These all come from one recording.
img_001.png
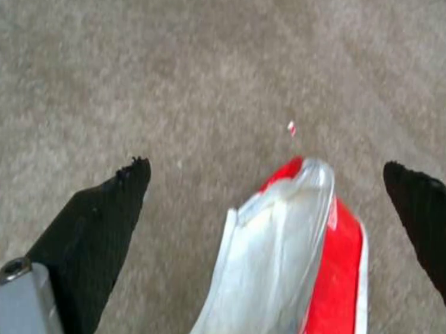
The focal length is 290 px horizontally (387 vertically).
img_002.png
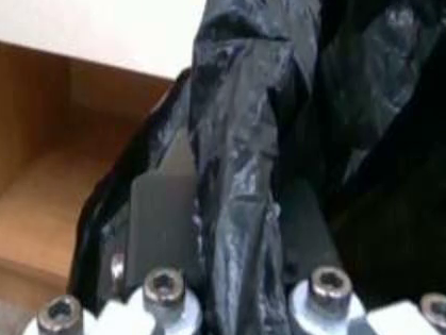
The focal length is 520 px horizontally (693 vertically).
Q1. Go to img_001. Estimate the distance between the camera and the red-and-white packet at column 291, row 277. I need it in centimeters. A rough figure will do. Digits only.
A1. 14

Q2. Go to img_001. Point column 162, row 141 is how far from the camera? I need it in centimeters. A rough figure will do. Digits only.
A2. 21

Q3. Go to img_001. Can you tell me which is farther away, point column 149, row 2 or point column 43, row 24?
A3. point column 149, row 2

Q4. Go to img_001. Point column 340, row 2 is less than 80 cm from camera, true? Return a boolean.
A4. true

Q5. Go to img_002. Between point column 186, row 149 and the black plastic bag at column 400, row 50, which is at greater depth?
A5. black plastic bag at column 400, row 50

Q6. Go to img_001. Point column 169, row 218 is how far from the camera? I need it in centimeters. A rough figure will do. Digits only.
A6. 19

